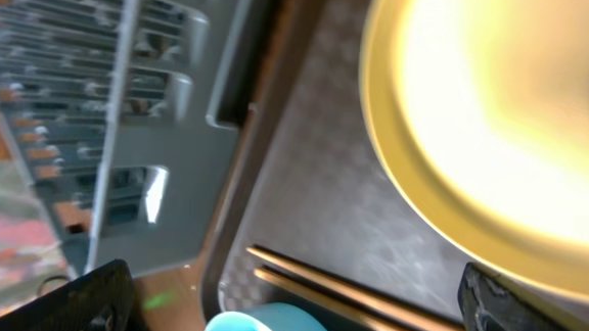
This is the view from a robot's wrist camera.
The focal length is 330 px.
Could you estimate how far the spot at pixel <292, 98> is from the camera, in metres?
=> 0.230 m
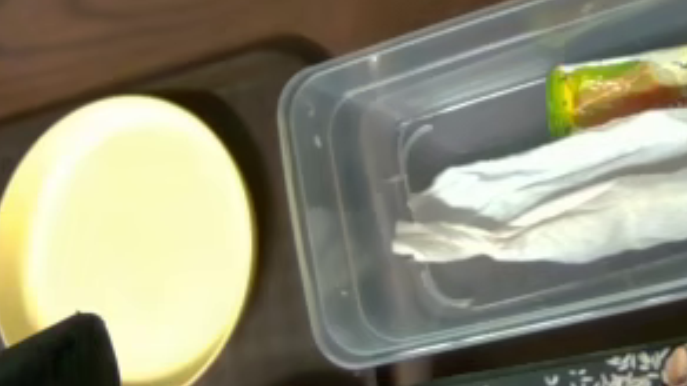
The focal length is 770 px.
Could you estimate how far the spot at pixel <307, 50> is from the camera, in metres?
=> 0.466 m
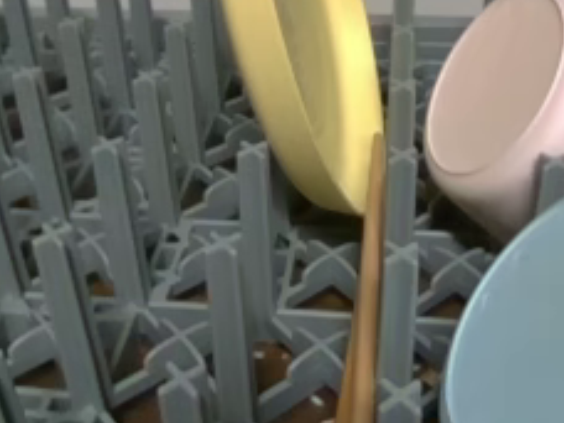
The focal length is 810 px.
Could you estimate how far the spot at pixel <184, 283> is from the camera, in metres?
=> 0.344 m
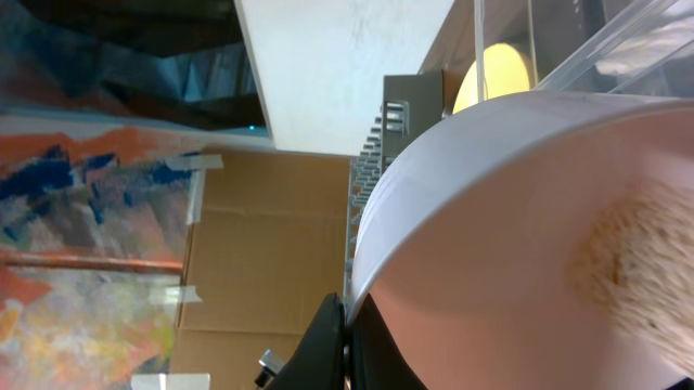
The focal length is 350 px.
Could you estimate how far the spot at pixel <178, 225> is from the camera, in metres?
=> 1.151 m
